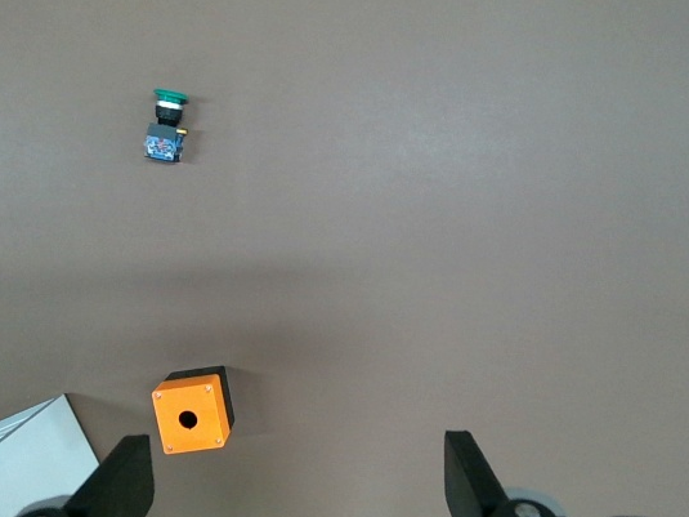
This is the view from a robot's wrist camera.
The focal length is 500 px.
Input: From this vantage point, how far off is the green-capped button? Don't guess: give "not visible" if it isn't shown.
Output: 55.9 cm
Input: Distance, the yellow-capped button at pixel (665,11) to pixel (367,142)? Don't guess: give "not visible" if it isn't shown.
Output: not visible
